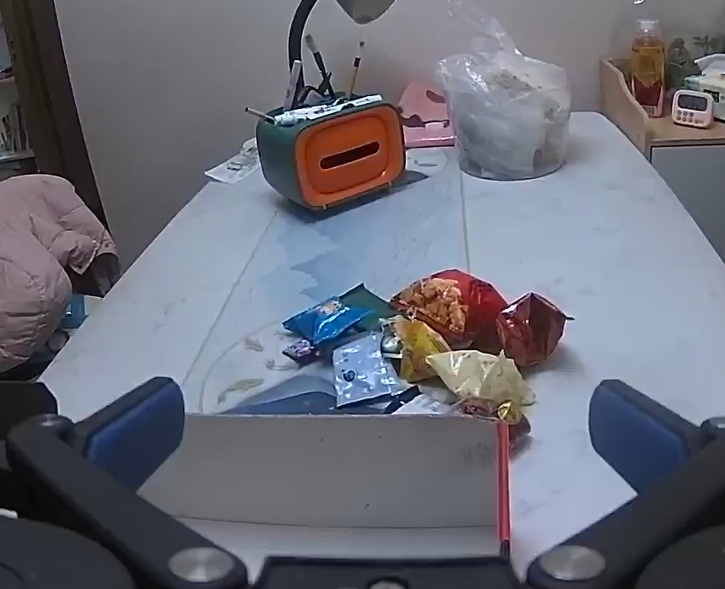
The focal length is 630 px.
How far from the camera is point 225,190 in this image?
107.5 centimetres

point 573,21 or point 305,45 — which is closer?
point 573,21

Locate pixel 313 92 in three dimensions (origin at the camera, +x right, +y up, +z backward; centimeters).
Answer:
(-7.8, 31.3, -94.4)

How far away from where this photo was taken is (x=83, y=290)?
4.456ft

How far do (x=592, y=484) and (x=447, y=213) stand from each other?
0.514 meters

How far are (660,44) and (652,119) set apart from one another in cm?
14.3

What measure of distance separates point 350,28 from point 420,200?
0.537 metres

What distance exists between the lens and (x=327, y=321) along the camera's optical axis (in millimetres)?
620

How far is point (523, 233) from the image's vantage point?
0.801 metres

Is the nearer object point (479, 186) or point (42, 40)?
point (479, 186)

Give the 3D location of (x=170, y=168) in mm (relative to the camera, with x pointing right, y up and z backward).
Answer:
(-473, 303, -1475)

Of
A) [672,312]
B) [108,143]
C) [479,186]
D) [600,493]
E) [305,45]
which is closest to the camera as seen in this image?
[600,493]

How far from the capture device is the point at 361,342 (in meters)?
0.606

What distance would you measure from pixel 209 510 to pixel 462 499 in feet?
0.624

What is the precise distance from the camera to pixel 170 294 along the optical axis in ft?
2.566

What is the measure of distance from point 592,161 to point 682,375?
555mm

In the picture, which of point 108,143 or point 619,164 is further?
point 108,143

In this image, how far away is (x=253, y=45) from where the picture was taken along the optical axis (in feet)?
4.231

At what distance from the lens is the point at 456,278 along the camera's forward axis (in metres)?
0.606

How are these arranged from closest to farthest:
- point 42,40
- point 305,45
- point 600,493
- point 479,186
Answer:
point 600,493, point 479,186, point 305,45, point 42,40

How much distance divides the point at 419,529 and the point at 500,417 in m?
0.111

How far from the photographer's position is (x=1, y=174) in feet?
10.364

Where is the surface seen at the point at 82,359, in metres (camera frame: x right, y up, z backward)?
(-0.324, -0.079, -0.676)
